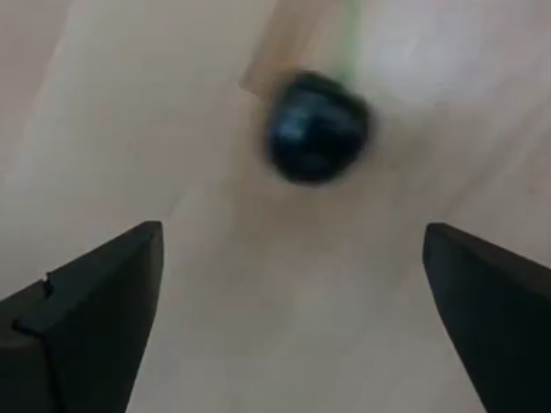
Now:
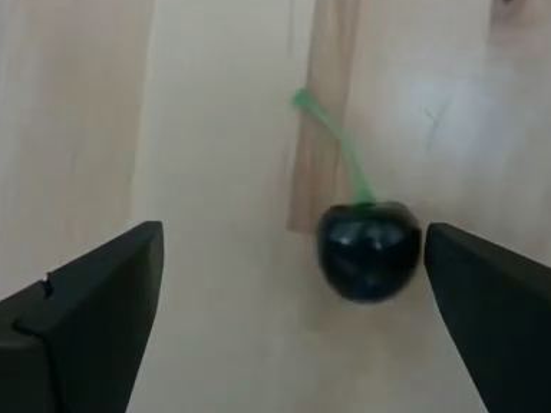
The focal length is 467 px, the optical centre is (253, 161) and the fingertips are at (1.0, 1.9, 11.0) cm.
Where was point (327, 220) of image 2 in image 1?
[287, 83]
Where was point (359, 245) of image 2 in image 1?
[309, 121]
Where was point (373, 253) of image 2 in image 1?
[322, 134]
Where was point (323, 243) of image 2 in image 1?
[274, 106]
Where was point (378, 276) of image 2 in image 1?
[320, 156]
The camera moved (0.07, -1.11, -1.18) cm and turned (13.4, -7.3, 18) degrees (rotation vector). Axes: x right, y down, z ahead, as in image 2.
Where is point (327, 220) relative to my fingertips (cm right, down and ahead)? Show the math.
Match in image 1: (287, 83)
Lens distortion: small
With the camera's turn undone = (287, 83) rotated by (-13.4, 7.3, -18) degrees = (337, 175)
Shift in y = 175 − 220 = -45 px
Pixels from centre = 175 − 161 = 14 px
Depth = (focal length × move down − pixels from centre × move ahead) / shift = (467 × (-1.11) − 14 × (-1.18)) / (-45) = (-518.37 − (-16.52)) / (-45) = -501.85 / (-45) = 11.2 cm
Right of the camera = (x − centre x) × depth / focal length = (327 − 253) × 11.2 / 467 = 1.8 cm
Down from the camera = (y − centre y) × depth / focal length = (220 − 161) × 11.2 / 467 = 1.4 cm
Offset = (right, down, depth) − fingertips = (1.8, 1.4, 11.2) − (1.0, 1.9, 11.0) = (0.8, -0.5, 0.2) cm
Would closing now pinch that exact spot? yes
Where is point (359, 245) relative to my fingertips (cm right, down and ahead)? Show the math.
Match in image 1: (309, 121)
Lens distortion: small
With the camera's turn undone = (309, 121) rotated by (-13.4, 7.3, -18) degrees = (372, 204)
Shift in y = 204 − 245 = -41 px
Pixels from centre = 204 − 161 = 43 px
Depth = (focal length × move down − pixels from centre × move ahead) / shift = (467 × (-1.11) − 43 × (-1.18)) / (-41) = (-518.37 − (-50.74)) / (-41) = -467.63 / (-41) = 11.4 cm
Right of the camera = (x − centre x) × depth / focal length = (359 − 253) × 11.4 / 467 = 2.6 cm
Down from the camera = (y − centre y) × depth / focal length = (245 − 161) × 11.4 / 467 = 2.1 cm
Offset = (right, down, depth) − fingertips = (2.6, 2.1, 11.4) − (1.0, 1.9, 11.0) = (1.6, 0.2, 0.4) cm
Would closing now pinch that exact spot? yes
